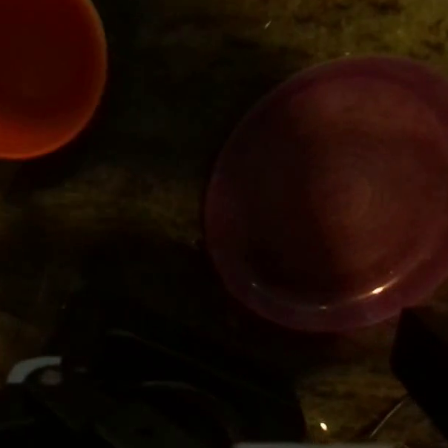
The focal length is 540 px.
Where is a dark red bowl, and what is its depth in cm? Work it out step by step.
Pixel: (350, 193)
Opposite edges: (269, 318), (430, 67)
Size in pixels = √((430 − 269)² + (318 − 67)²) = 298 px
Real size ≈ 18.9 cm
Depth = focal length × real size ÷ size in pixels = 540 × 18.9 ÷ 298 = 34.2 cm
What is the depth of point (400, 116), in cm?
34.7
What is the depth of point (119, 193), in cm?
36.1
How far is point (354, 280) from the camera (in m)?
0.397
